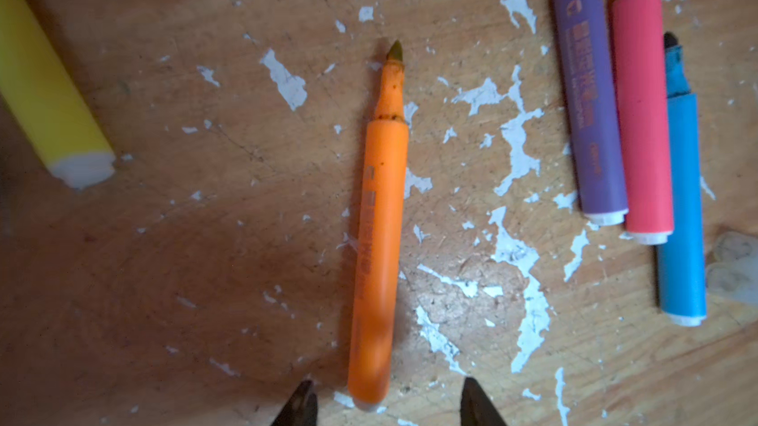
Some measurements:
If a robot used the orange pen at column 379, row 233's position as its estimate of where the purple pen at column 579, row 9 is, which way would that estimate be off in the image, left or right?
Left
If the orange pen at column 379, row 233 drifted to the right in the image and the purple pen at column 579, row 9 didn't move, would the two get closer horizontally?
Yes
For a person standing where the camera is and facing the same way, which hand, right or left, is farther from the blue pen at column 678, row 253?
Left
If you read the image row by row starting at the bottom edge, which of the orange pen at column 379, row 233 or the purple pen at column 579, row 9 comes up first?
The orange pen
